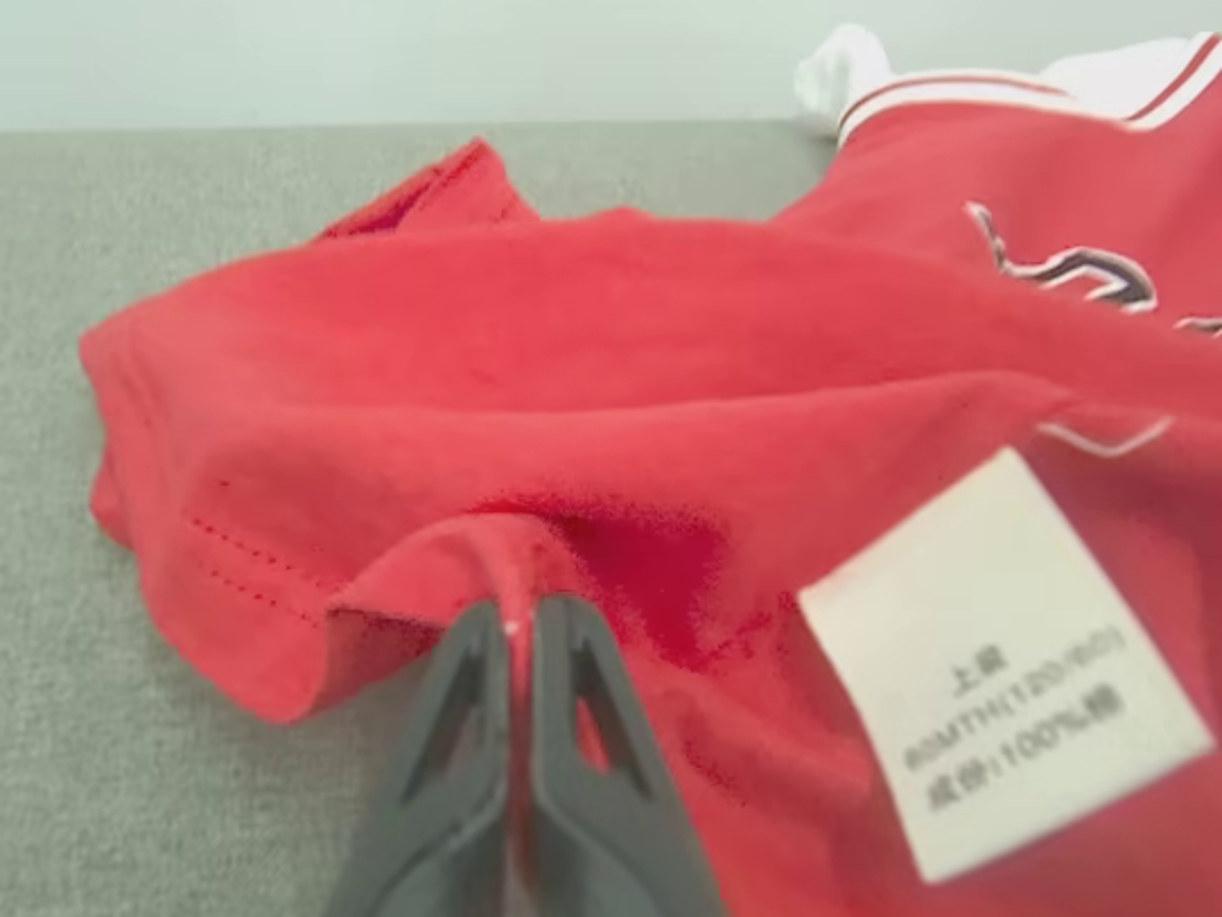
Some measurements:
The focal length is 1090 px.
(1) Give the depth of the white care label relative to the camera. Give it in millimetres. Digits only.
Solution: 101
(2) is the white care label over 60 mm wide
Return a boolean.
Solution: False
